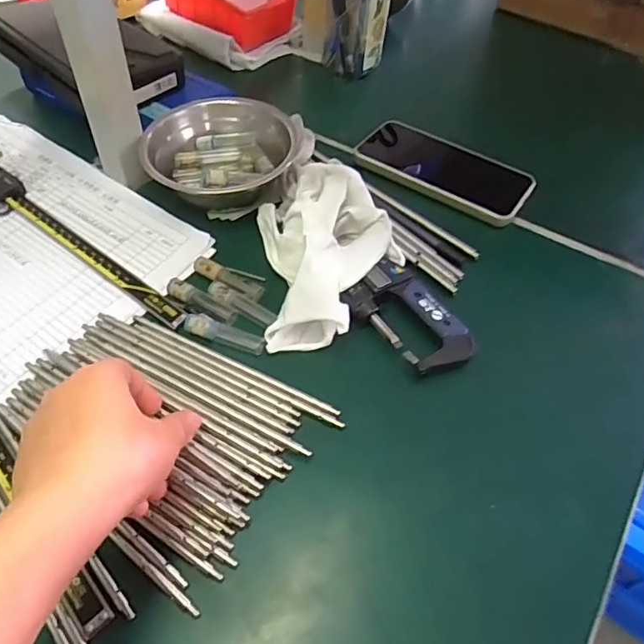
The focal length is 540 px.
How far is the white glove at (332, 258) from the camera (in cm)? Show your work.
Endpoints: (319, 162), (319, 349)
Real size ≈ 14.4 cm
Size in pixels = 349 - 162 = 187 px
Distance = focal length × real size / size in pixels = 540 × 14.4 / 187 = 41.6 cm
